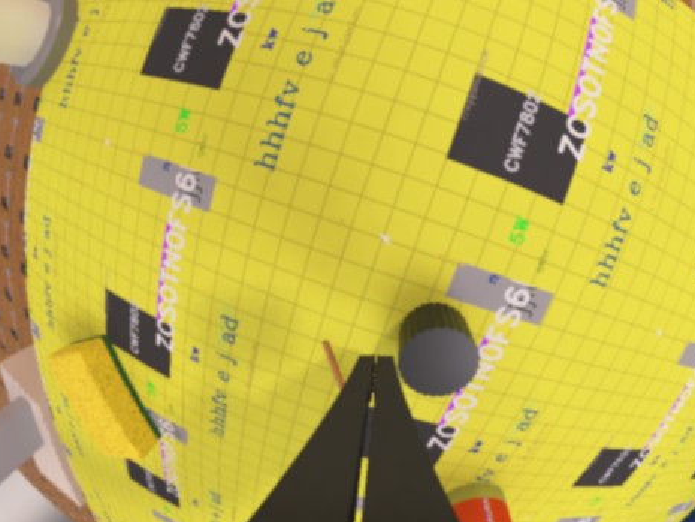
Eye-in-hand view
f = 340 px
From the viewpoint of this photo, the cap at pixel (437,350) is 0.149 m away.
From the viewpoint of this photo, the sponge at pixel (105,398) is 0.202 m away.
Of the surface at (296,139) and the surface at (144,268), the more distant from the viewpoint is the surface at (144,268).
